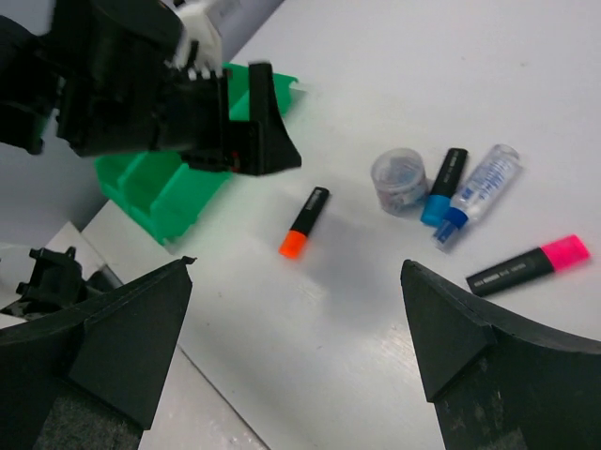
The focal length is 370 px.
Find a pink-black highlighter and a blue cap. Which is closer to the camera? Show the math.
Pink-black highlighter: at (556, 257), depth ~ 33.1 cm
Blue cap: at (437, 206), depth ~ 40.7 cm
Comparison: 33.1 < 40.7
Answer: pink-black highlighter
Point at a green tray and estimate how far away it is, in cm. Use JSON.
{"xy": [151, 185], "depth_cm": 61.8}
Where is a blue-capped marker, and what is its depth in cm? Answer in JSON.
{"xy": [449, 173], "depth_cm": 42.2}
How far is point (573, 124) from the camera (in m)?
0.405
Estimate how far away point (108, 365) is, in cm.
9.0
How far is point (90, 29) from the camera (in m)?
0.212
